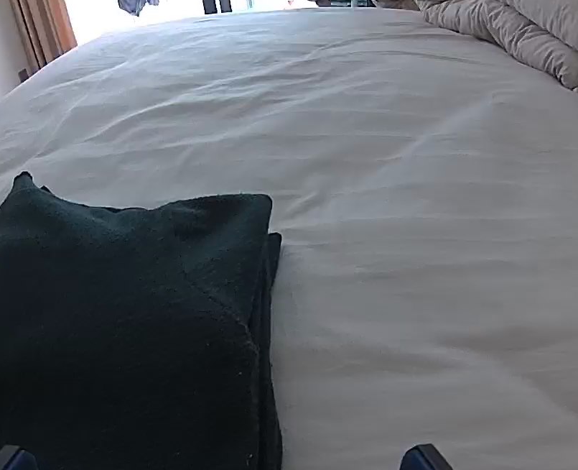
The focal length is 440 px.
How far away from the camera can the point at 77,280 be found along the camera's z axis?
0.243m

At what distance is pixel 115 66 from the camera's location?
0.935 metres

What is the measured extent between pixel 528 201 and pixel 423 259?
0.176 m

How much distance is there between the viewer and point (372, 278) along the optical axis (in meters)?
0.314

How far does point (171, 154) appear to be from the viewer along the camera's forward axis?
19.27 inches

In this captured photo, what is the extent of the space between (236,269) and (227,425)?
0.318ft

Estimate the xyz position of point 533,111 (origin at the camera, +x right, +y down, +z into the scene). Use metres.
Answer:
(0.416, -0.223, 0.646)

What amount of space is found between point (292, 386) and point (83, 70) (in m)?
0.999

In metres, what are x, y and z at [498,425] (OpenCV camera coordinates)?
(0.126, 0.102, 0.218)

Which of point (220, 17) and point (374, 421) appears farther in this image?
point (220, 17)

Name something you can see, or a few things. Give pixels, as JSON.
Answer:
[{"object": "rolled grey duvet", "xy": [576, 15]}]

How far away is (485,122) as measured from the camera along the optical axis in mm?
585

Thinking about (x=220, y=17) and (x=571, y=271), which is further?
(x=220, y=17)

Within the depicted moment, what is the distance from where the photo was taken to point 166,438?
0.185 metres

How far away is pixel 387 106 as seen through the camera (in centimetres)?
60.8

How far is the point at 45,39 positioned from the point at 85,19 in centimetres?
125.6

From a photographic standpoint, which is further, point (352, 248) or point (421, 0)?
point (421, 0)

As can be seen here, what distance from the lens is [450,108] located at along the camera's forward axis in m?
0.619
